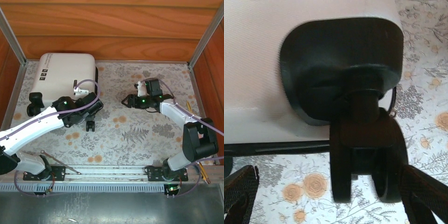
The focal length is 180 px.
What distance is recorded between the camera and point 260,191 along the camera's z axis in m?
0.304

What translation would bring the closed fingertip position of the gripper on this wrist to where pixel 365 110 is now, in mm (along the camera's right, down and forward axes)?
(21, -34, 10)

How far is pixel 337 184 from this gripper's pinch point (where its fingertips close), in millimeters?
15

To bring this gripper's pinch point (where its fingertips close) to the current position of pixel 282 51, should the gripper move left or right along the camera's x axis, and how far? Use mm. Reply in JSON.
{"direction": "left", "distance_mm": 26}

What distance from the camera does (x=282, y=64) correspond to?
0.102m

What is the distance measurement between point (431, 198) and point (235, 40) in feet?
0.419

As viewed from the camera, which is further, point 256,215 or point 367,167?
point 256,215

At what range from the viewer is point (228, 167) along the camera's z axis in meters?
0.303

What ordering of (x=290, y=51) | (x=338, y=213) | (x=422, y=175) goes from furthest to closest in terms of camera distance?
(x=338, y=213) > (x=290, y=51) > (x=422, y=175)

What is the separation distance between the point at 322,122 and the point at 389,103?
2.72 inches

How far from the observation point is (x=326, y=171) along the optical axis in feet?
0.995

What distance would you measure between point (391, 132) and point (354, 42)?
53mm

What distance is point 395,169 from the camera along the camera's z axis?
0.337ft

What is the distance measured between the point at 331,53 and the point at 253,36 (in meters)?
0.049

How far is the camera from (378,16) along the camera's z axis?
10.4 centimetres

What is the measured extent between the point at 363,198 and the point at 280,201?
137mm

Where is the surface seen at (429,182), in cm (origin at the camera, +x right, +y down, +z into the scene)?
(3.6, 2.7, 7.2)

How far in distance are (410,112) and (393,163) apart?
23.1cm

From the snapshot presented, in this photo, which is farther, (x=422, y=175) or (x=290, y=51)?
(x=290, y=51)

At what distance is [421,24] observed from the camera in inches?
13.48

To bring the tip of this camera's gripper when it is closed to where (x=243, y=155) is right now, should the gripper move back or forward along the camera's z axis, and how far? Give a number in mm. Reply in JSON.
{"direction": "forward", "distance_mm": 90}

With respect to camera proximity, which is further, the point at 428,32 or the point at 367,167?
the point at 428,32

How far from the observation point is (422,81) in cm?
32.1

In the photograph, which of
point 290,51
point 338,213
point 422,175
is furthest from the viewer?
point 338,213

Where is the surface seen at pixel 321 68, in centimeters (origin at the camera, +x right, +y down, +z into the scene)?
(-0.8, -2.4, 9.9)

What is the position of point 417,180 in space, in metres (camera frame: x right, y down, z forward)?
(0.034, 0.029, 0.079)

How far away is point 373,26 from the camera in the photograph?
9.9cm
